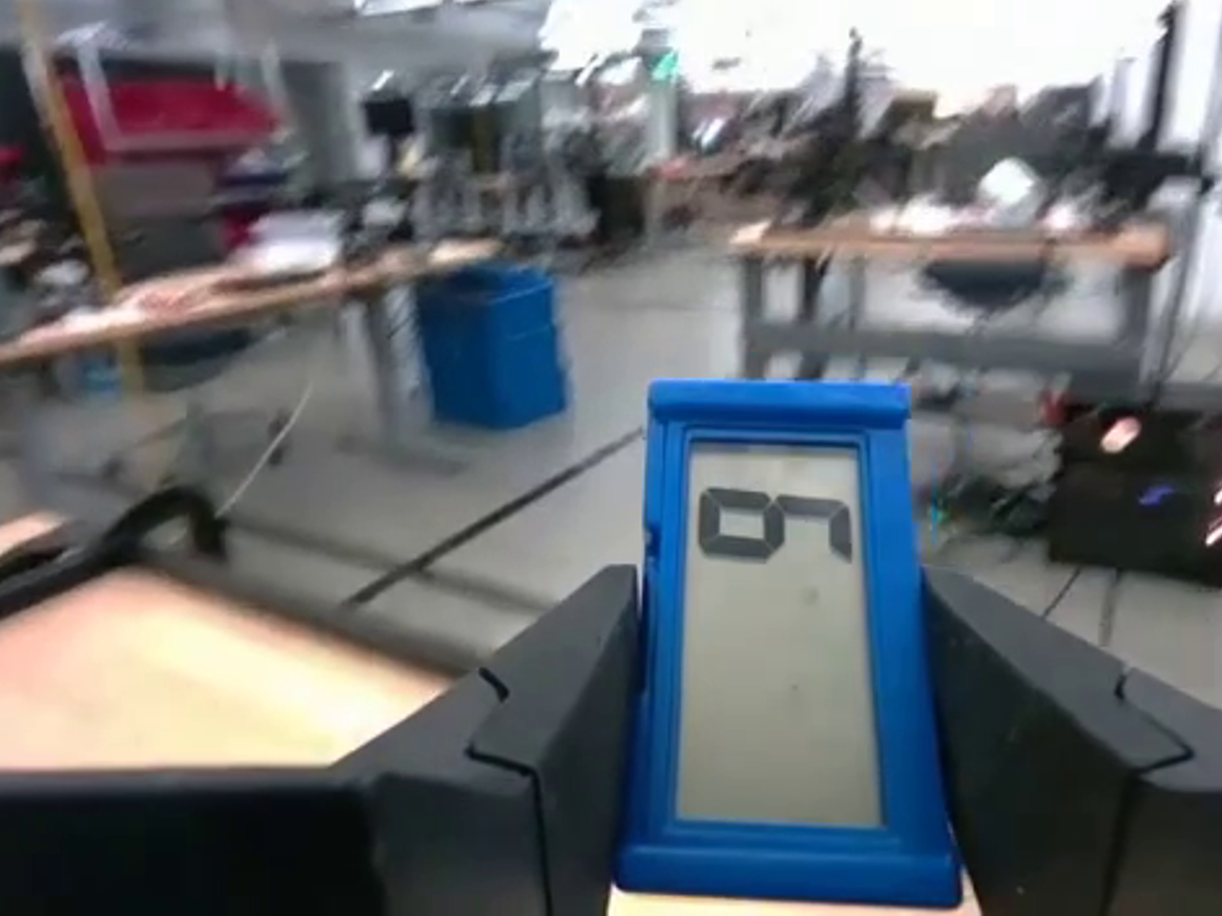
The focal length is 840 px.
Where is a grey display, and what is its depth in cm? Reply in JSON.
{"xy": [777, 749], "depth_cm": 9.0}
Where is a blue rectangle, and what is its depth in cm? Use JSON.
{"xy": [726, 860], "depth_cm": 8.3}
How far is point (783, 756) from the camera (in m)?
0.09
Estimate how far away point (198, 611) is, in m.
0.61
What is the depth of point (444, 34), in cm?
534.7
